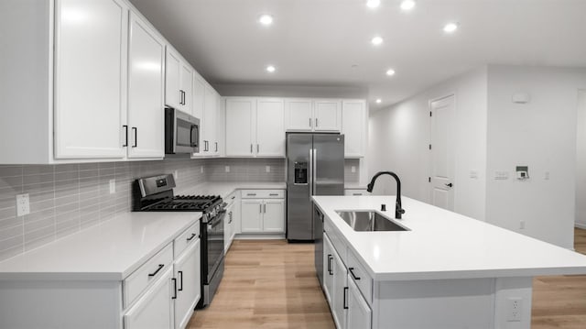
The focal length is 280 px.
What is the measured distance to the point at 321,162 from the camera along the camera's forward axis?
4391 millimetres

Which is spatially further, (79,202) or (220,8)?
(220,8)

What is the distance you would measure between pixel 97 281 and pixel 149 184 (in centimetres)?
153

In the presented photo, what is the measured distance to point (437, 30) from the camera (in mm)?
2814

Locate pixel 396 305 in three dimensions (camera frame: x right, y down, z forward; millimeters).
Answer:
(455, 618, 1224)

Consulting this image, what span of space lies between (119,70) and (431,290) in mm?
2052

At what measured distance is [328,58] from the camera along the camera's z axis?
3.60 metres

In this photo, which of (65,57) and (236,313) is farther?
(236,313)

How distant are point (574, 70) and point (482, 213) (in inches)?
98.5

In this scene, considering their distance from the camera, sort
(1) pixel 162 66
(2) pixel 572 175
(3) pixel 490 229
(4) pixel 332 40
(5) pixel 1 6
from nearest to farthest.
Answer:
(5) pixel 1 6, (3) pixel 490 229, (1) pixel 162 66, (4) pixel 332 40, (2) pixel 572 175

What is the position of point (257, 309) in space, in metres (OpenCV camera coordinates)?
(-0.31, 1.29, 2.49)

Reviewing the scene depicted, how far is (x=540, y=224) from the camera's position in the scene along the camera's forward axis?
405 centimetres

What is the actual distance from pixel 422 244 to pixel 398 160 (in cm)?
572

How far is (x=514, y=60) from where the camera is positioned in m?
3.75

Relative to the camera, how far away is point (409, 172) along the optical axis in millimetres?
6199

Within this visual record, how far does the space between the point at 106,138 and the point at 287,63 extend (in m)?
2.75

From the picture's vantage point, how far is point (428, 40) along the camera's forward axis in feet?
10.0

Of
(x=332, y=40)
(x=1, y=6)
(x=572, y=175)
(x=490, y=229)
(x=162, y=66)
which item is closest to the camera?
(x=1, y=6)

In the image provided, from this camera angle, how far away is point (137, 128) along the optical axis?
1.90 meters

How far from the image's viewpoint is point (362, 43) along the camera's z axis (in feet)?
10.2

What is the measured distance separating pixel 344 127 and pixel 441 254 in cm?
366

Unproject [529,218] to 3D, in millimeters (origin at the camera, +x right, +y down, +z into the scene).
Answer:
(3415, 779, 4031)
